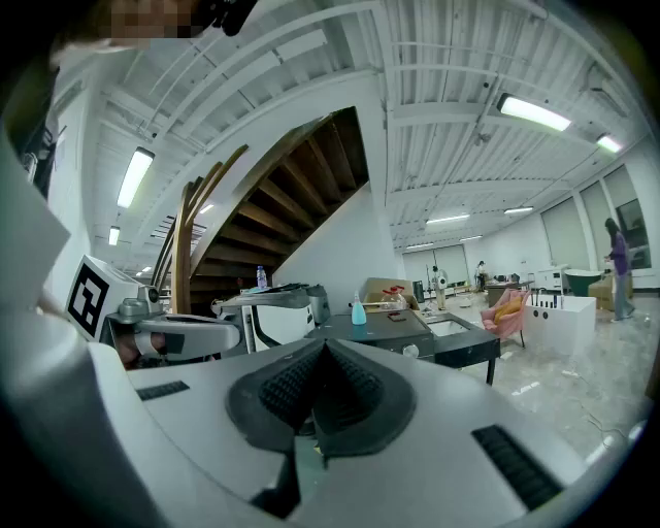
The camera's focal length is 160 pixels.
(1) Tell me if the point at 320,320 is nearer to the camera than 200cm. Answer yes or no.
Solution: yes
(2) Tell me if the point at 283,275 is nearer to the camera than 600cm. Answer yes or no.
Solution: yes
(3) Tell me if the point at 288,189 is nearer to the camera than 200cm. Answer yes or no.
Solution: yes
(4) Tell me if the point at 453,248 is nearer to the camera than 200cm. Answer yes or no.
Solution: no
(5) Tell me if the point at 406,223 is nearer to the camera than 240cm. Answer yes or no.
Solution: no
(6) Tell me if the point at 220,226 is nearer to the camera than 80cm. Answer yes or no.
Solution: no
